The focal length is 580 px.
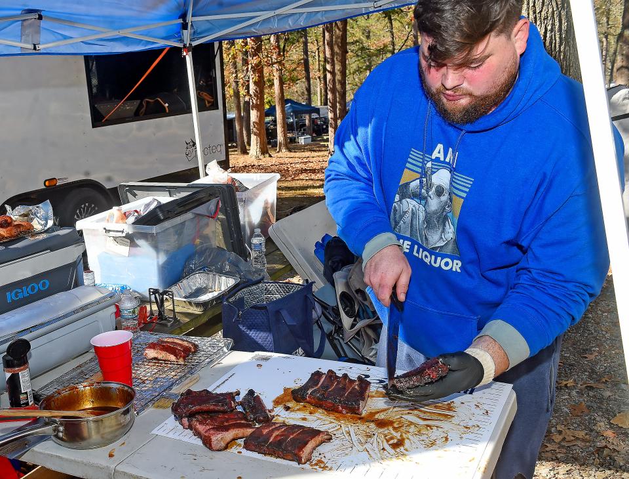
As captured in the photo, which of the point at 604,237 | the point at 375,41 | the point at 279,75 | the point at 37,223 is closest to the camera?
the point at 604,237

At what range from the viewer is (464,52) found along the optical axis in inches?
72.7

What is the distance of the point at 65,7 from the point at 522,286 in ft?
13.4

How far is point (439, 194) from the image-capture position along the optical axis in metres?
2.33

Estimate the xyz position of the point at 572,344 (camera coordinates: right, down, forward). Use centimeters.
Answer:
(252, 103, 567)

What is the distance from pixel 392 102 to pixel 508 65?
0.61m

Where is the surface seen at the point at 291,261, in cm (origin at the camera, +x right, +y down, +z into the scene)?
(-18, 17, 455)

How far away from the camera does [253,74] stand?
1744cm

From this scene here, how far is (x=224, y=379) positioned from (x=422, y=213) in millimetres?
1068

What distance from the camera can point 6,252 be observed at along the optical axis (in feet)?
8.62

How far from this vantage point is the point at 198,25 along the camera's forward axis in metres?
6.24

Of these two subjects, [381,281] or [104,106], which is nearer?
[381,281]

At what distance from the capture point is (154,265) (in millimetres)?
3961

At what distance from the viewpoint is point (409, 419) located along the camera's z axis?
2.03m

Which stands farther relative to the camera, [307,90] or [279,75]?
[307,90]

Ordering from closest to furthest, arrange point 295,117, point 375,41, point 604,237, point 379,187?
point 604,237 → point 379,187 → point 295,117 → point 375,41

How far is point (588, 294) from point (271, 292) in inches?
75.0

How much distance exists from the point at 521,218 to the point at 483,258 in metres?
0.22

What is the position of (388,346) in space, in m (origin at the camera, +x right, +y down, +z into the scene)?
(0.29, 0.42, 2.27)

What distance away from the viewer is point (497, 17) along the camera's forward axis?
71.5 inches

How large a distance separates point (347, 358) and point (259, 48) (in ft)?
50.2

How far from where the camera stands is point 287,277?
21.2 ft
